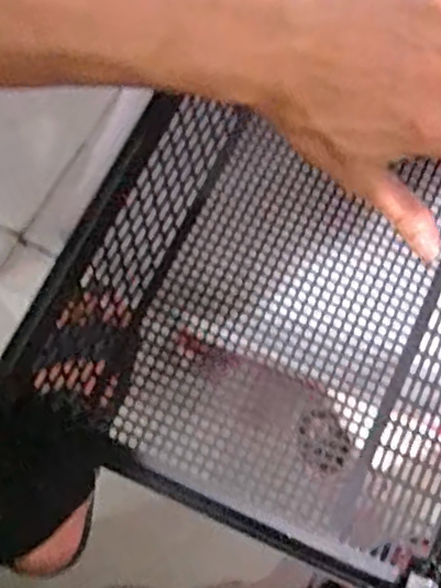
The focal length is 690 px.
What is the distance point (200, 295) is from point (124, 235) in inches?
2.10

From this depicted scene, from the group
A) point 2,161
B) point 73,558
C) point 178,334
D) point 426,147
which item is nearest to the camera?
point 426,147

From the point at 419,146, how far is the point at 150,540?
1.427ft

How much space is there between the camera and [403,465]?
0.322m

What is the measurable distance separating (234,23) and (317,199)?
0.105 metres

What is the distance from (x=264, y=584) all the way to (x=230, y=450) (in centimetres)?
30.8

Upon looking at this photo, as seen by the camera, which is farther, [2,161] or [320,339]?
[2,161]

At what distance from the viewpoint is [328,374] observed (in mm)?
340

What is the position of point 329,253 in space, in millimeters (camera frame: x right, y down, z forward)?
(58, -21, 359)

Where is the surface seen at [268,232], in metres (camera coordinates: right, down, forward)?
(0.027, -0.033, 0.366)

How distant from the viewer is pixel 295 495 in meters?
0.327

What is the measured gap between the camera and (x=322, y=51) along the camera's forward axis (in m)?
0.311

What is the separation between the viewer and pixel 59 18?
26.8cm

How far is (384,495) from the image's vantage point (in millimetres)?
320

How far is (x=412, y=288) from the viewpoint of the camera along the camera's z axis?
1.132 ft

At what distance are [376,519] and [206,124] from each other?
0.753ft

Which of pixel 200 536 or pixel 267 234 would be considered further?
pixel 200 536

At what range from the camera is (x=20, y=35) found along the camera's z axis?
10.34 inches

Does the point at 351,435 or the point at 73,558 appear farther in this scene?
the point at 73,558

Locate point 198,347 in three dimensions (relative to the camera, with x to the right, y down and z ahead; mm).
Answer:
(-10, 28, 354)

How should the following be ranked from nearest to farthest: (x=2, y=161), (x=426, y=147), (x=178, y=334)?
(x=426, y=147), (x=178, y=334), (x=2, y=161)

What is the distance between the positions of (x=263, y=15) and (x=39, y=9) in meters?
0.095

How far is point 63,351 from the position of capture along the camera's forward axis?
0.364m
